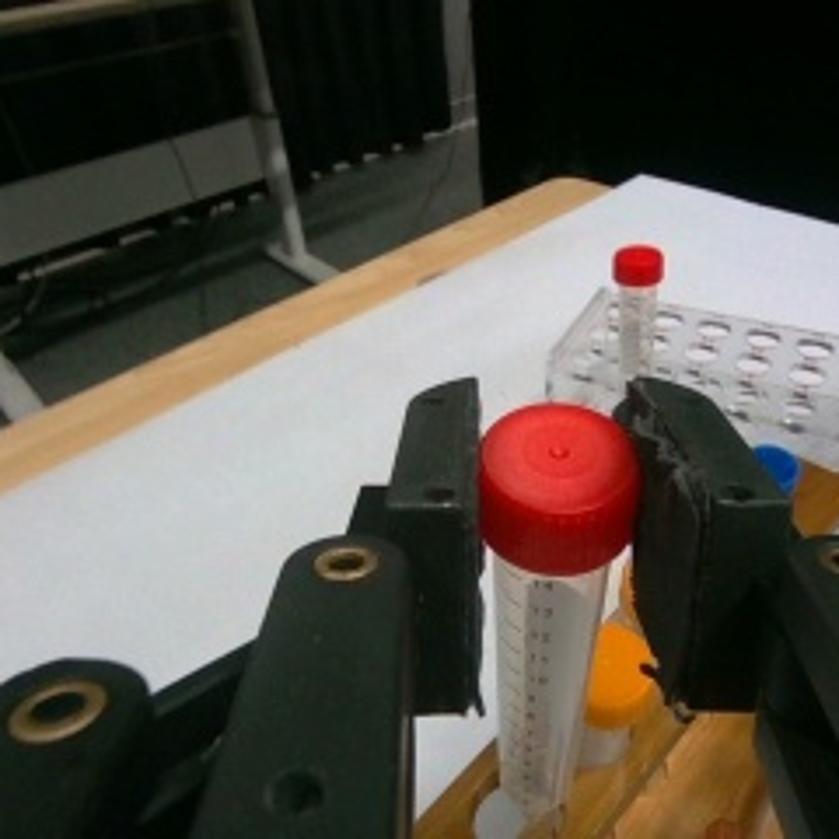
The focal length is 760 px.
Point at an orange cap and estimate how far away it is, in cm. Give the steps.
Location: (620, 693)
Edges: (620, 627), (620, 725)
Size in the image = 725 - 627 = 98 px
Actual size ~ 2.1 cm
Distance from the camera = focal length * actual size / size in the image = 760 * 2.1 / 98 = 16.3 cm
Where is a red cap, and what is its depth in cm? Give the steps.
Location: (557, 470)
Edges: (559, 403), (559, 575)
Size in the image = 575 - 403 = 172 px
Actual size ~ 2.2 cm
Distance from the camera = focal length * actual size / size in the image = 760 * 2.2 / 172 = 9.7 cm
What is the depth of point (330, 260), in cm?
203.5
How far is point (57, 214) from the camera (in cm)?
159.6
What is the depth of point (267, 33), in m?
2.150
